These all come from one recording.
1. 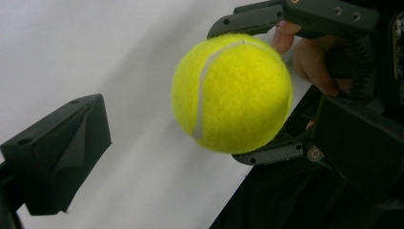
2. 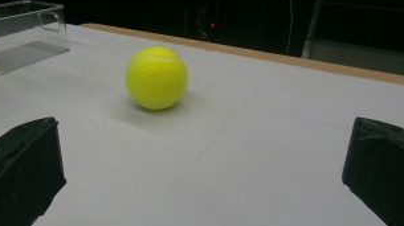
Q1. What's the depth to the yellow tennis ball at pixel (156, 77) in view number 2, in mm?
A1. From the lens, the yellow tennis ball at pixel (156, 77) in view number 2 is about 277 mm away.

